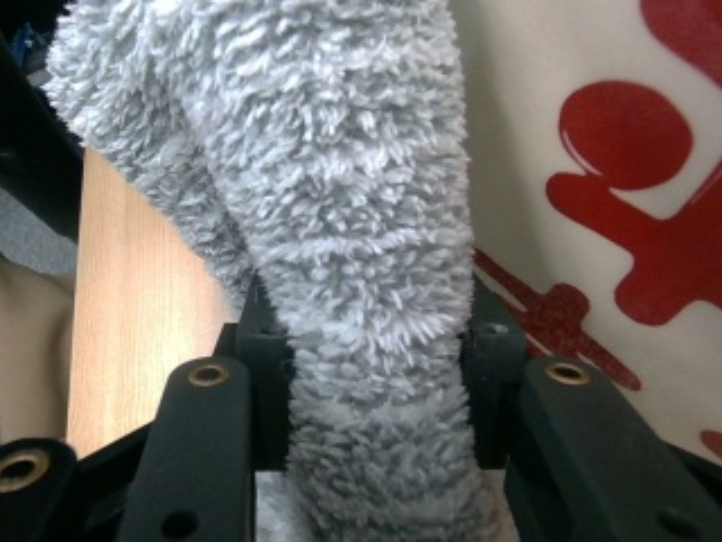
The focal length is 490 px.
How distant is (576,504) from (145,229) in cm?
20.9

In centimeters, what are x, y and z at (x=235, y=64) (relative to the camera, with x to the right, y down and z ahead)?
(-1.8, -2.9, 6.8)

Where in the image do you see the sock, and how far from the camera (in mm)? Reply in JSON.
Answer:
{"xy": [350, 170], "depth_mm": 70}

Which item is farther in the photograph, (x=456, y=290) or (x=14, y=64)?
(x=14, y=64)

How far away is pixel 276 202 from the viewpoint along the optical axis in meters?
0.072

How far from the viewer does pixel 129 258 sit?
0.705ft

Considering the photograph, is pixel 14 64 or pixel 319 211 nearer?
pixel 319 211

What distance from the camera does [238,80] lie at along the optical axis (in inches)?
2.69

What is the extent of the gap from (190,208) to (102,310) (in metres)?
0.144

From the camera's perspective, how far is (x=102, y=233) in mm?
223

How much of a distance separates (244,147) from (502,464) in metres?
0.065

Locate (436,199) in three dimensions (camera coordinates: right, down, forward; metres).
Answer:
(0.011, -0.010, 0.073)

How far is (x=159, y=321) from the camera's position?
0.656ft

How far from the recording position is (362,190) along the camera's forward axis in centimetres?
7.1

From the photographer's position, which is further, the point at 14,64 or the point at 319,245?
the point at 14,64

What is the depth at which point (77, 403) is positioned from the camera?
0.642 feet

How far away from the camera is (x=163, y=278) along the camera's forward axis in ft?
0.678

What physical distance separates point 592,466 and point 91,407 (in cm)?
19.7
